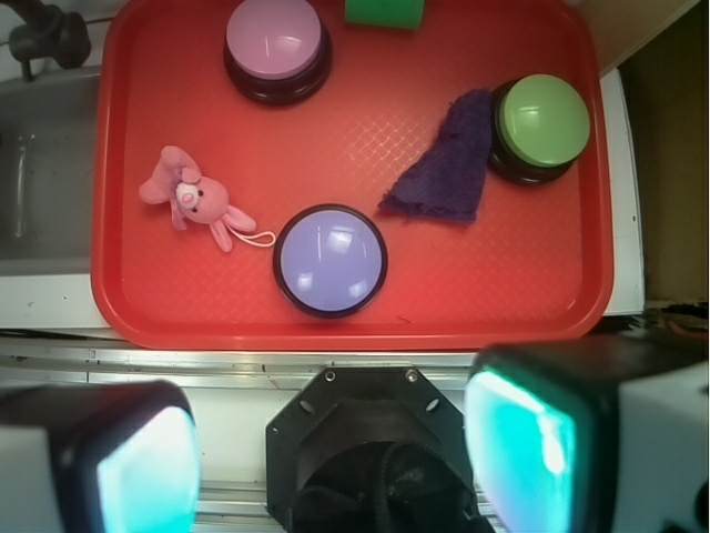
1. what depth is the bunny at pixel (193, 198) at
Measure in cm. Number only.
25.2
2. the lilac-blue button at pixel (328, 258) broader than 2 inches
yes
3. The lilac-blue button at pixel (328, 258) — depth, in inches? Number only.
10.0
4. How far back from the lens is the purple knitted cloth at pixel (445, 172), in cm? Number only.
27.4
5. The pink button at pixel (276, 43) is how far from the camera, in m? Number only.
0.260
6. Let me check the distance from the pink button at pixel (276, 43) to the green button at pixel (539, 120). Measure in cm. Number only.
20.4
